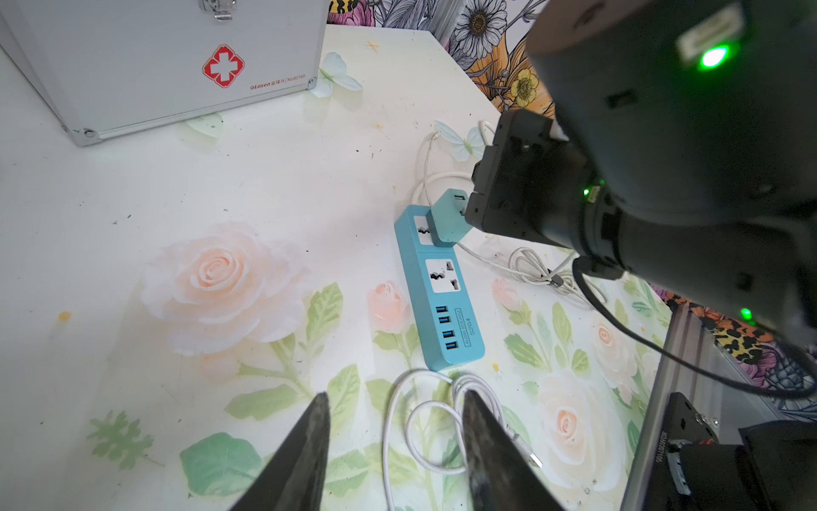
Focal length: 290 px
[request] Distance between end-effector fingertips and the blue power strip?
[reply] 19.4 cm.
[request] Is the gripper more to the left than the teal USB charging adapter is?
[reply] Yes.
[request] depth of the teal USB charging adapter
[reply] 28.8 cm.
